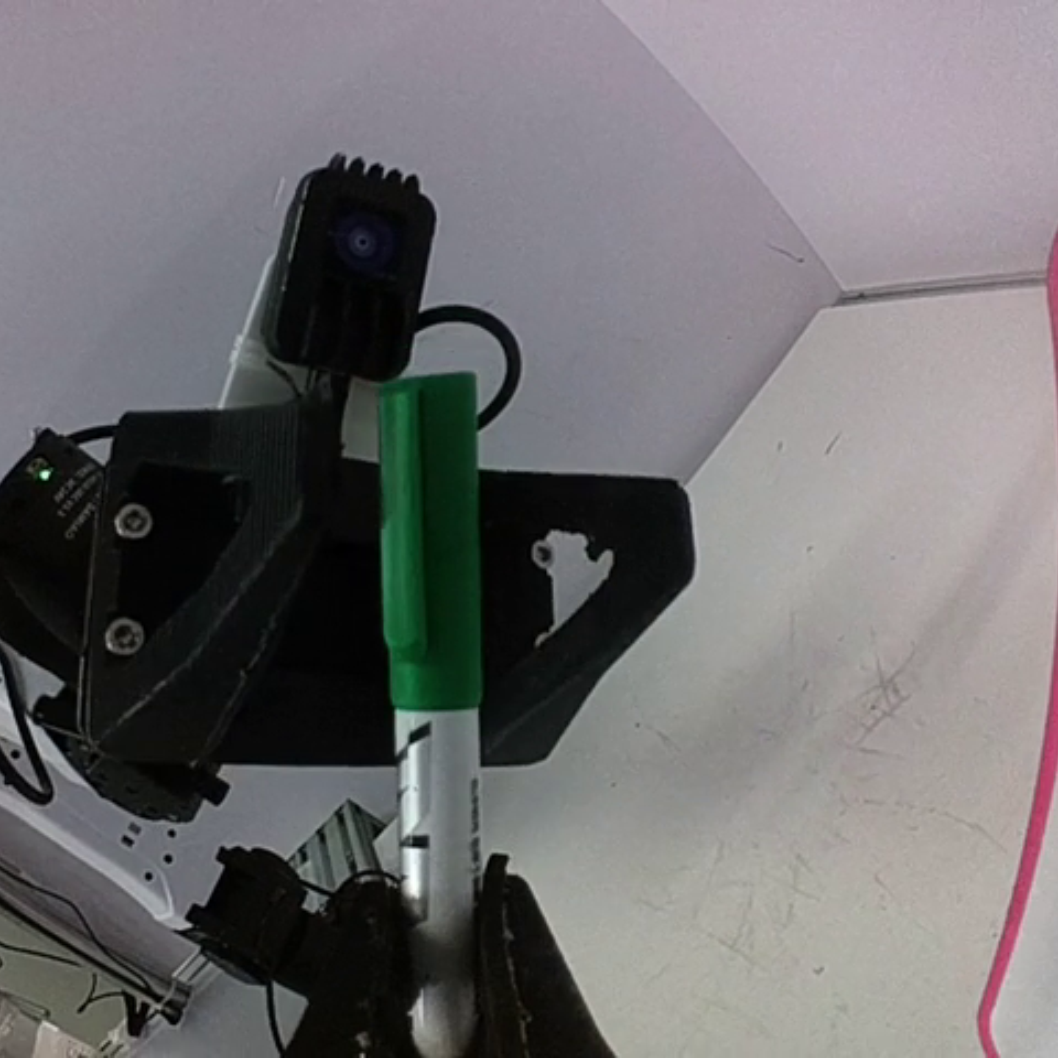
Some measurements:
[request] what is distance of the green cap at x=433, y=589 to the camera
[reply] 8.3 cm.
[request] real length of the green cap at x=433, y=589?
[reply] 3.7 cm.
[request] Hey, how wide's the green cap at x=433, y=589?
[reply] 1.1 cm.
